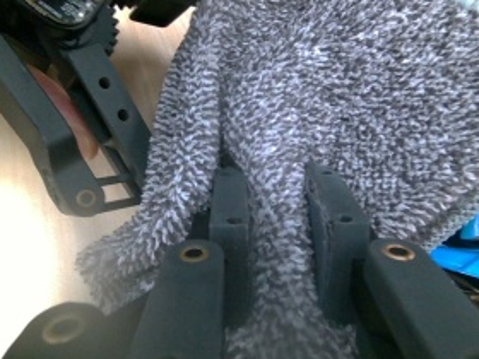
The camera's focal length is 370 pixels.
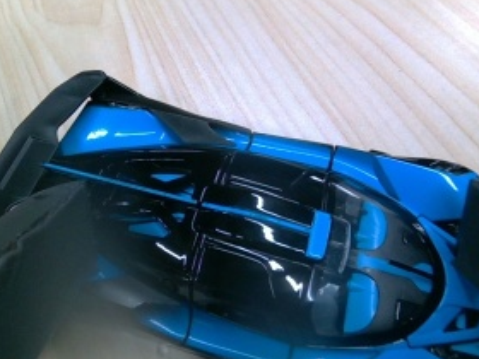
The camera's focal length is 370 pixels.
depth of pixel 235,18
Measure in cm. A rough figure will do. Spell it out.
Seventeen centimetres.

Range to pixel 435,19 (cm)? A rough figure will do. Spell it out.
Sixteen centimetres.

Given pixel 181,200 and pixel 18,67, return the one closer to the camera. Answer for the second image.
Pixel 181,200.

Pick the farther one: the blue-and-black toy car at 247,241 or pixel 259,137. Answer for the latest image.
Pixel 259,137.

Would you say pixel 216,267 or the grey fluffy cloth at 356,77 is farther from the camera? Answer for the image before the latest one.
The grey fluffy cloth at 356,77.

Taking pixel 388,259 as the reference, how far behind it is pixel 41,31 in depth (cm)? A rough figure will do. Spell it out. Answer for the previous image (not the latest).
Three centimetres.

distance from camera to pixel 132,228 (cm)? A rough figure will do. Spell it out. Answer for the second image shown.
Nine centimetres.

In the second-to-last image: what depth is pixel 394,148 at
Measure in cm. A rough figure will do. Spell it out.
Ten centimetres.

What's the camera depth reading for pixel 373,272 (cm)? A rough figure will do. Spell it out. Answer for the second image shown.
Nine centimetres.

